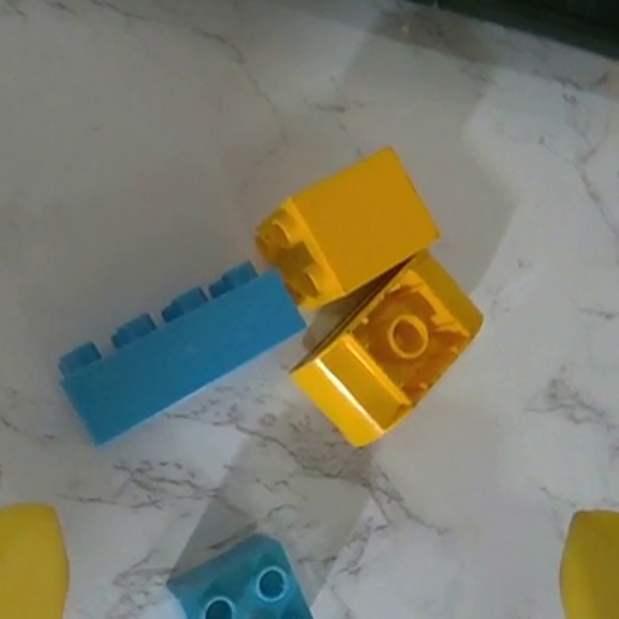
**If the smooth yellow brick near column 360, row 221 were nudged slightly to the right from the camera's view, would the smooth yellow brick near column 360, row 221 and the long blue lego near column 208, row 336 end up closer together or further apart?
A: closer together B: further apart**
B

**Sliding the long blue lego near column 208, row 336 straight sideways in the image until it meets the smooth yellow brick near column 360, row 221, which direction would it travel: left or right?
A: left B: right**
B

